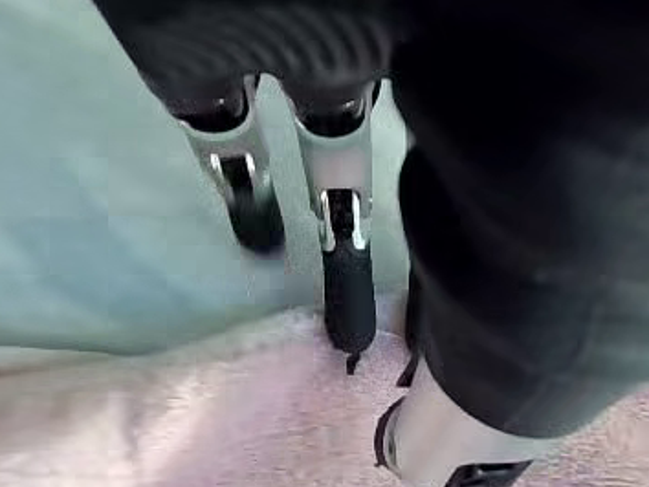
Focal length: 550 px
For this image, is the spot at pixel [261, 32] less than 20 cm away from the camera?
Yep
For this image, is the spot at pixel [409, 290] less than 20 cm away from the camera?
Yep
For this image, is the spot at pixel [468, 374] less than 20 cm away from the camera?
Yep
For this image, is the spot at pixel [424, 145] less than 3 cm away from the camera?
Nope
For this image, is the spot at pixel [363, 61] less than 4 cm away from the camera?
Nope
